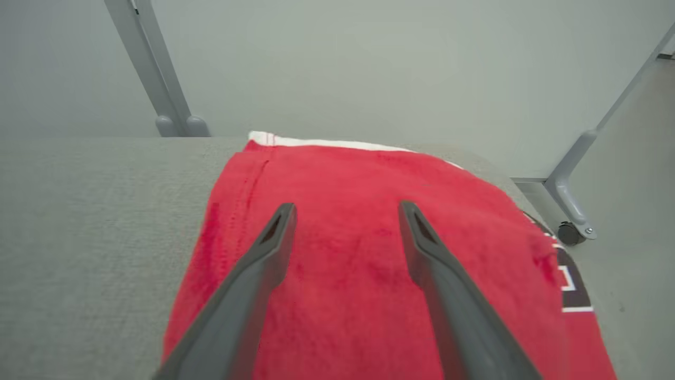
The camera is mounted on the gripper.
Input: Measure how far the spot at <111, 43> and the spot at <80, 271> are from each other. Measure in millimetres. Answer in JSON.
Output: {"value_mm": 499}
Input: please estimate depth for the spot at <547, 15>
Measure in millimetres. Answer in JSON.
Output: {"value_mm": 456}
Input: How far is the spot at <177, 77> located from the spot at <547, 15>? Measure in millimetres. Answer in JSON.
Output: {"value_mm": 712}
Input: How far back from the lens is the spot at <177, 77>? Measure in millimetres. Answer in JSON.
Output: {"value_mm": 512}
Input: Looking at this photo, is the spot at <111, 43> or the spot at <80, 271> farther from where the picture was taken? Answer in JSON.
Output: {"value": "spot at <111, 43>"}
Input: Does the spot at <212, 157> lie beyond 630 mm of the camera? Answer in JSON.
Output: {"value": false}
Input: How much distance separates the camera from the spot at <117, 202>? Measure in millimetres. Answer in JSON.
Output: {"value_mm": 220}
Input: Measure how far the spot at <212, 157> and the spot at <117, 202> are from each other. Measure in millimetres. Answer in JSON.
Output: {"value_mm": 95}
